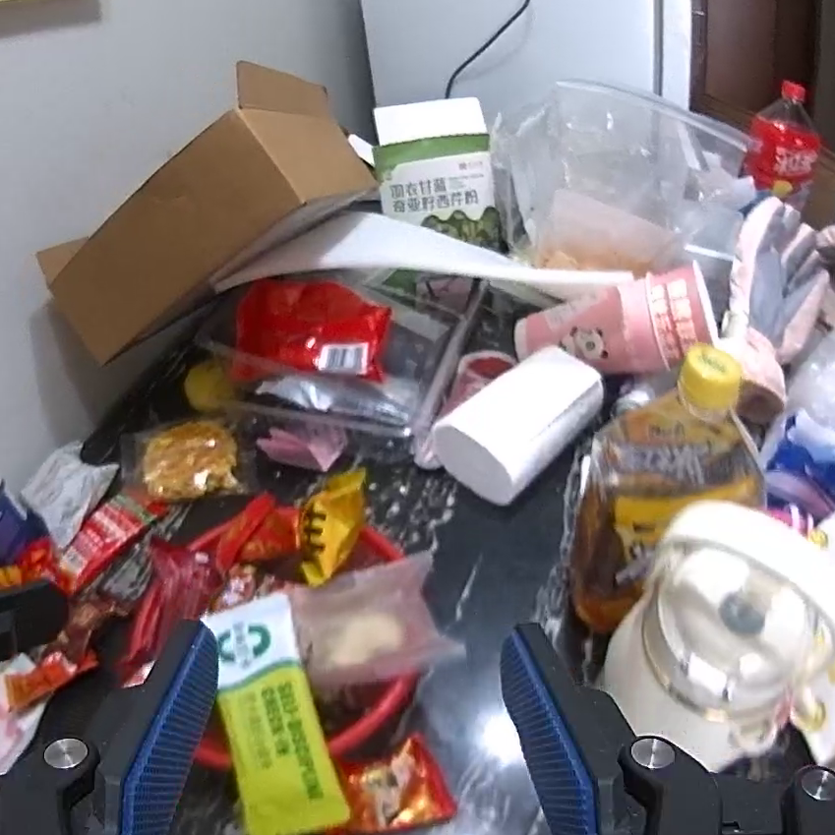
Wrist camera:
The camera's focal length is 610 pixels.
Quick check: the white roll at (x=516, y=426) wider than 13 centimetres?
nope
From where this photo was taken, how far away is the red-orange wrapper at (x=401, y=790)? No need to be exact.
30 centimetres
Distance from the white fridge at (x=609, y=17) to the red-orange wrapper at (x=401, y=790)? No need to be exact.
95 centimetres
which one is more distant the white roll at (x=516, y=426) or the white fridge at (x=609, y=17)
the white fridge
